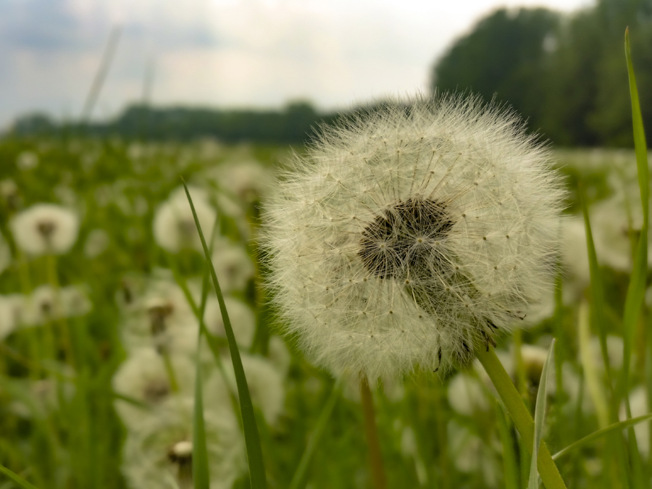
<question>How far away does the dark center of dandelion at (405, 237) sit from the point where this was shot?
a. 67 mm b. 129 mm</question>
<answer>b</answer>
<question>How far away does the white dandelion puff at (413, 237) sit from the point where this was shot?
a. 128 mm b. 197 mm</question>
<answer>a</answer>
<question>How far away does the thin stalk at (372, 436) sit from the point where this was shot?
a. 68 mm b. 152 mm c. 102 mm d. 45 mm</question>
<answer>b</answer>
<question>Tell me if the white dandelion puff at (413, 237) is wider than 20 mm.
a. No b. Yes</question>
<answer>b</answer>
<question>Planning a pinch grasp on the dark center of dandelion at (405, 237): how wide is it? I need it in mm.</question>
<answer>15 mm.</answer>
